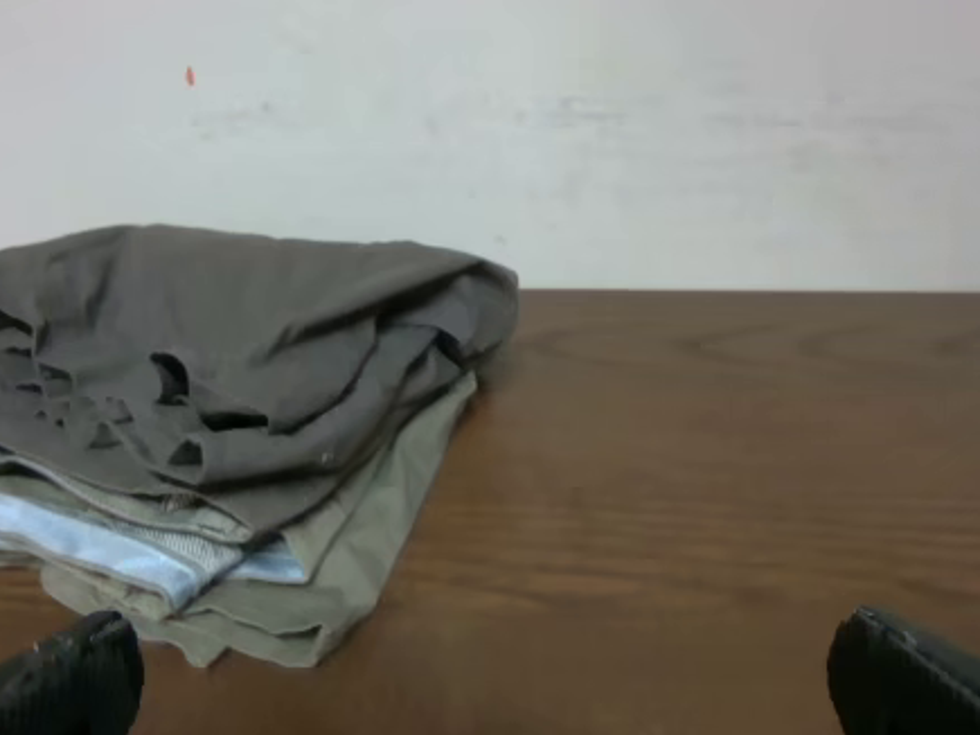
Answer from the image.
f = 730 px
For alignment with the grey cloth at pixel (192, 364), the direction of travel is left.
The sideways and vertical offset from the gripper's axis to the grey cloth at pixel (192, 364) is 4.8 in left and 2.0 in down.
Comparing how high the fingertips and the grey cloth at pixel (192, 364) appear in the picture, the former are lower.
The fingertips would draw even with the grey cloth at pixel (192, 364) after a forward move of 8.0 in.
